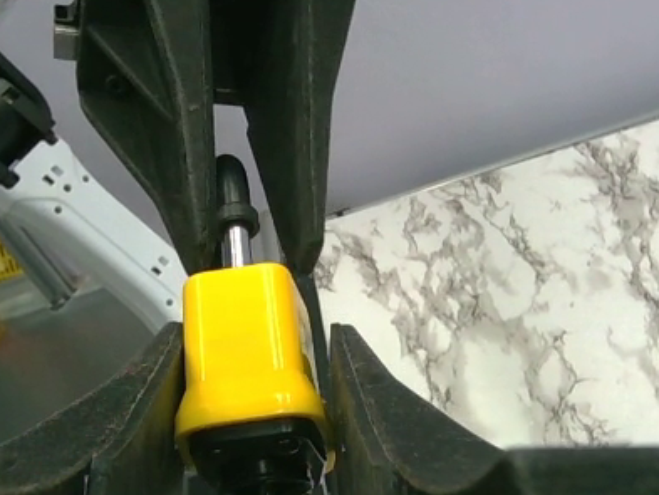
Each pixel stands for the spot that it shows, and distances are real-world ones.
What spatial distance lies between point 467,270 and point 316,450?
0.601 m

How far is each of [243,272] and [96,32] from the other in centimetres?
9.2

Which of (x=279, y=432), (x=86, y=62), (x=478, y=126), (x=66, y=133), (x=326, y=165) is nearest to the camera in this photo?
(x=279, y=432)

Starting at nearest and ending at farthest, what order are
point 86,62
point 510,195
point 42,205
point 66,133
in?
point 86,62, point 42,205, point 66,133, point 510,195

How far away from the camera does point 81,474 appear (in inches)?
2.70

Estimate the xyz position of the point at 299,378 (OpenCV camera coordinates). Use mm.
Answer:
(-6, 24, 120)

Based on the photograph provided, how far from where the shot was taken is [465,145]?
83.1 centimetres

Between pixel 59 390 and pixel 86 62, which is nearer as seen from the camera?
pixel 86 62

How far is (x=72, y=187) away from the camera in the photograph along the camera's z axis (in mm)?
484

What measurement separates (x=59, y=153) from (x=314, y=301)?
0.327m

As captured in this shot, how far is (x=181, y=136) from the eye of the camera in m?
0.151

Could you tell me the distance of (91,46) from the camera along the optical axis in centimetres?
18.2

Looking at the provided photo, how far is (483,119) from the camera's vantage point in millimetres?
811

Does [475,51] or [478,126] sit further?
[478,126]

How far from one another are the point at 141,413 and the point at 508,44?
0.738 meters

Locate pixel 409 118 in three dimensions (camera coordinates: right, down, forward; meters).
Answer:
(0.095, -0.154, 0.791)

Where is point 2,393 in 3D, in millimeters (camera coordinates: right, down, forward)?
(-384, 171, 748)

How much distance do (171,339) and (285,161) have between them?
0.060 m

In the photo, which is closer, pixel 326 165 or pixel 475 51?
pixel 326 165

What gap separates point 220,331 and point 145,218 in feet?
2.367

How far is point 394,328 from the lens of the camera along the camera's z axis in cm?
67.5

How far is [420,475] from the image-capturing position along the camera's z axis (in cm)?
6.5

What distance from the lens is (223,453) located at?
115mm
